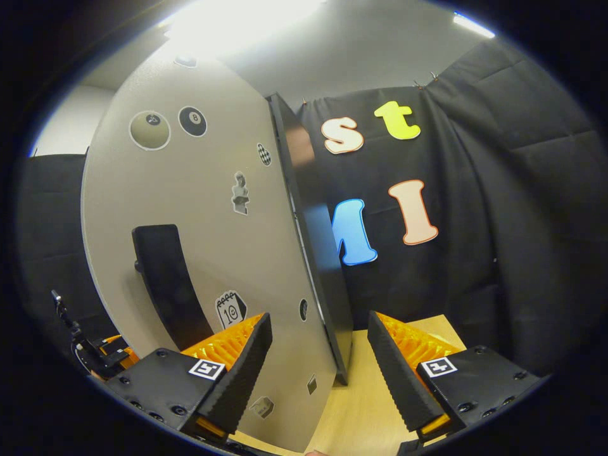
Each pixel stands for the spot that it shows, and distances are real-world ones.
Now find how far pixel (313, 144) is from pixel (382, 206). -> 0.480 m
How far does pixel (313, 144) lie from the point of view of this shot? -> 0.925 m
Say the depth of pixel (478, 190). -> 0.621 m
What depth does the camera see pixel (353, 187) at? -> 0.846 m
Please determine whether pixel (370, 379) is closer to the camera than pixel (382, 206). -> yes
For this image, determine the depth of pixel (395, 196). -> 0.793 m
